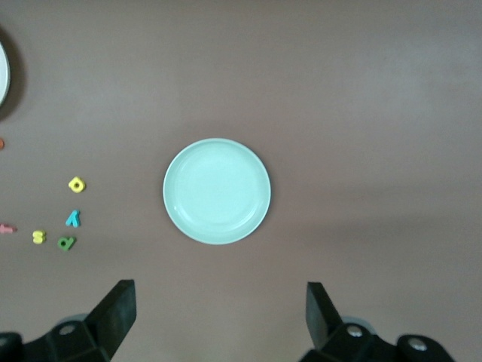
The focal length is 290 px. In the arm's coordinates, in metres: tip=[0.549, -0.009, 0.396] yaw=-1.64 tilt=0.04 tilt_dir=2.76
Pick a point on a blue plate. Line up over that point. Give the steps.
Blue plate: pixel (216, 190)
Where the gripper would land: (237, 182)
Gap right in the picture ≈ -0.041 m
Gap up in the picture ≈ -0.016 m
Picture right, in the arm's axes = (cos(yaw), sin(yaw)) = (cos(-1.64), sin(-1.64)) = (-0.069, -0.998)
Picture up, in the arm's axes = (-sin(yaw), cos(yaw)) = (0.998, -0.069)
Move = gap right · picture right + gap up · picture up = -0.041 · (-0.069, -0.998) + (-0.016) · (0.998, -0.069) = (-0.013, 0.042) m
Target = tip + move = (0.549, -0.009) + (-0.013, 0.042) = (0.536, 0.033) m
Length of the move = √((-0.013)² + 0.042²) = 0.044 m
Already lined up (within 0.02 m)? 0.044 ≥ 0.02, so no
